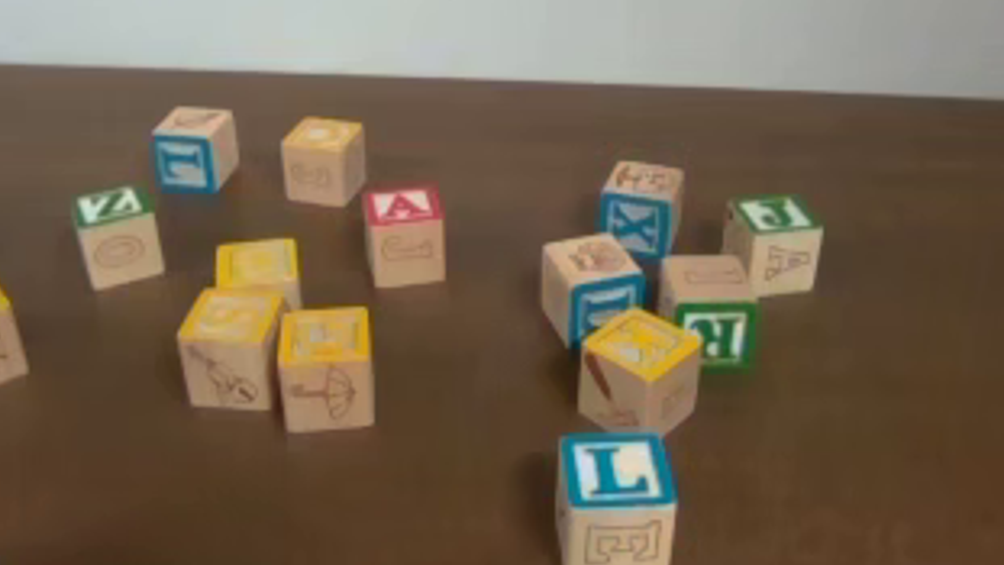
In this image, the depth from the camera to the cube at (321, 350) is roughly 14.0 in.
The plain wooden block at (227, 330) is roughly 1.3 in across.
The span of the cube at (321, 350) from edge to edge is 1.2 in.
